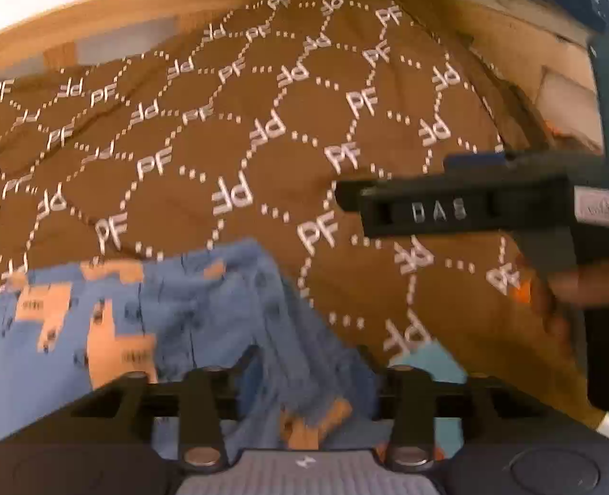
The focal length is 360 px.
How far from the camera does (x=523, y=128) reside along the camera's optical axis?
13.07 inches

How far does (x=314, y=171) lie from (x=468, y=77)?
22.2cm

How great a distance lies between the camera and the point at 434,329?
0.715 ft

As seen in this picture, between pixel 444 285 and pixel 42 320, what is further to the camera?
pixel 444 285

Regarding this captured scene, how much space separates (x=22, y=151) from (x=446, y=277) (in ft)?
1.42

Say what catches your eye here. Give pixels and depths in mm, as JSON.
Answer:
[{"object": "brown bedspread", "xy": [216, 136], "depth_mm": 297}]

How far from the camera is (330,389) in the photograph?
0.18 m

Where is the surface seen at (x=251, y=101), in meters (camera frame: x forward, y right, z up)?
(0.319, -0.051, 0.141)

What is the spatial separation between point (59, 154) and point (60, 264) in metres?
0.14

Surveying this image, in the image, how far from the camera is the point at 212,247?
0.26 m

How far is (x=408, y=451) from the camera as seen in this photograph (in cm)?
5.9

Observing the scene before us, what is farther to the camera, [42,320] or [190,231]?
[190,231]

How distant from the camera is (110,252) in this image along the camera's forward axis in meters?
0.24

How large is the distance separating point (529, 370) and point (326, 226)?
7.45 inches

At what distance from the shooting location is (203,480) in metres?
0.05

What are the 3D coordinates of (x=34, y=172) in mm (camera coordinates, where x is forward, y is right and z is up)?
(278, -276, 80)

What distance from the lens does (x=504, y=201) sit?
0.372ft

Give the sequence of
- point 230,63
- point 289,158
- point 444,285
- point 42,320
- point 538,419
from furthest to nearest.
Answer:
point 230,63 > point 289,158 > point 444,285 > point 42,320 > point 538,419
